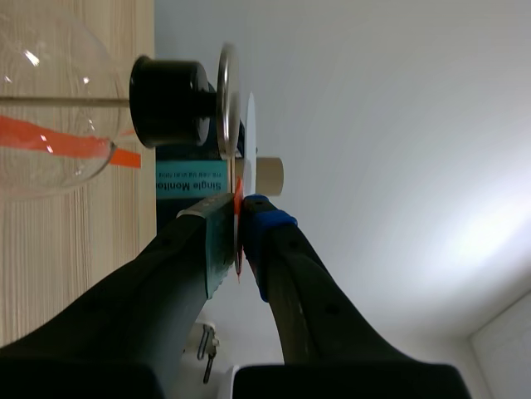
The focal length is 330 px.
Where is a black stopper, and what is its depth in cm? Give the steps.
Position in the image: (172, 104)
Opposite edges: (172, 61), (172, 144)
Size in pixels = 144 - 61 = 83 px
Physical size ≈ 3.4 cm
Distance = focal length · physical size / size in pixels = 330 · 3.4 / 83 = 13.5 cm
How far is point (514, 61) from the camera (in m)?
0.863
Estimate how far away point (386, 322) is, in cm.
213.9
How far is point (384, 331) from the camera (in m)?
2.262
